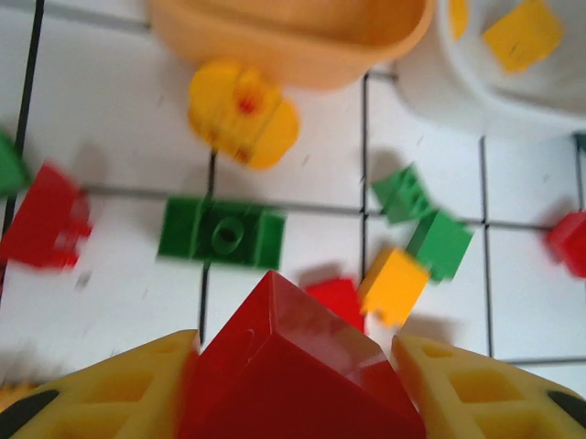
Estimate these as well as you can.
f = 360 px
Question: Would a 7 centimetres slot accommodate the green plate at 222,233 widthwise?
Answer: Yes

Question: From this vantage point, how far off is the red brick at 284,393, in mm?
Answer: The camera is 67 millimetres from the red brick at 284,393.

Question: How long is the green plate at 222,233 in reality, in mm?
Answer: Roughly 59 millimetres.

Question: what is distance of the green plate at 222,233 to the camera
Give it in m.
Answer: 0.173 metres or so.

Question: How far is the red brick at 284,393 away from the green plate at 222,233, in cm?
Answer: Roughly 11.3 centimetres in a straight line.

